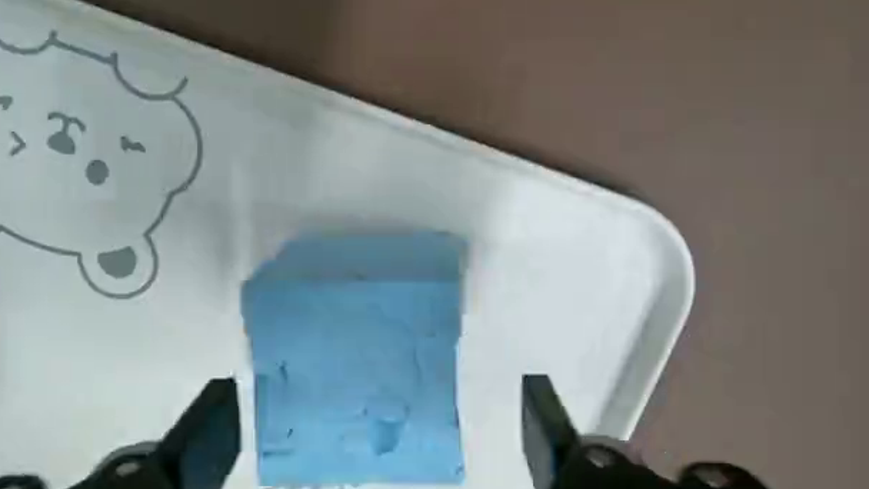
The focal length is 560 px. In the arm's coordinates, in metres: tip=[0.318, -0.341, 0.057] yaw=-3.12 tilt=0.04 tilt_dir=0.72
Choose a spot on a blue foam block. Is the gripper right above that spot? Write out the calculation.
Blue foam block: pixel (350, 315)
Where the gripper would land: (384, 396)
Gap right in the image ≈ -0.007 m
Gap up in the image ≈ 0.026 m
Image right, in the arm's axes = (cos(yaw), sin(yaw)) = (cos(-3.12), sin(-3.12)) = (-1.000, -0.022)
Image up, in the arm's axes = (-sin(yaw), cos(yaw)) = (0.022, -1.000)
Move = gap right × image right + gap up × image up = -0.007 × (-1.000, -0.022) + 0.026 × (0.022, -1.000) = (0.008, -0.026) m
New position = tip + move = (0.318, -0.341) + (0.008, -0.026) = (0.326, -0.367) m
Length of the move = √(0.008² + (-0.026)²) = 0.027 m
Lined up (within 0.02 m)? 0.027 ≥ 0.02, so no
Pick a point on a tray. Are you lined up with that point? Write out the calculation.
Tray: pixel (137, 165)
Where the gripper would land: (384, 396)
Gap right in the image ≈ -0.093 m
Gap up in the image ≈ 0.062 m
Image right, in the arm's axes = (cos(yaw), sin(yaw)) = (cos(-3.12), sin(-3.12)) = (-1.000, -0.022)
Image up, in the arm's axes = (-sin(yaw), cos(yaw)) = (0.022, -1.000)
Move = gap right × image right + gap up × image up = -0.093 × (-1.000, -0.022) + 0.062 × (0.022, -1.000) = (0.094, -0.060) m
New position = tip + move = (0.318, -0.341) + (0.094, -0.060) = (0.412, -0.401) m
Length of the move = √(0.094² + (-0.060)²) = 0.112 m
Lined up (within 0.02 m)? 0.112 ≥ 0.02, so no
